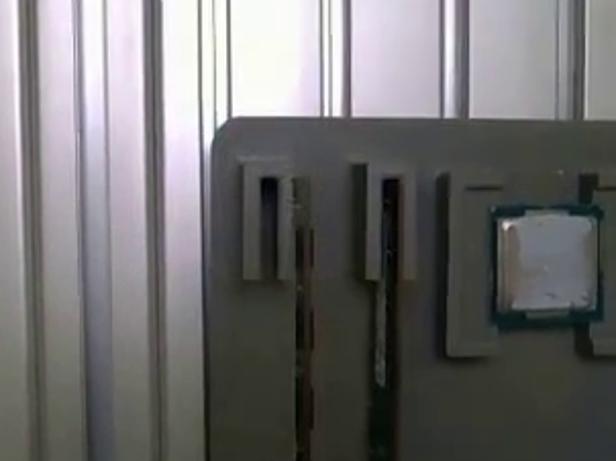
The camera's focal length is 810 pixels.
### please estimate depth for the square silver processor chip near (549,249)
24.6 cm

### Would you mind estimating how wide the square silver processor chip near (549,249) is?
3.3 cm

